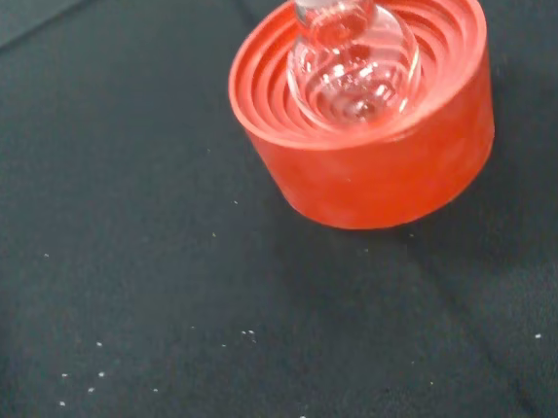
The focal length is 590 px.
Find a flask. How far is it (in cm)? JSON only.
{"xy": [353, 60], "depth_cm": 21.0}
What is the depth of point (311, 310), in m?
0.215
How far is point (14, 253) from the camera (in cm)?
28.9
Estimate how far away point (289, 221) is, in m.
0.243
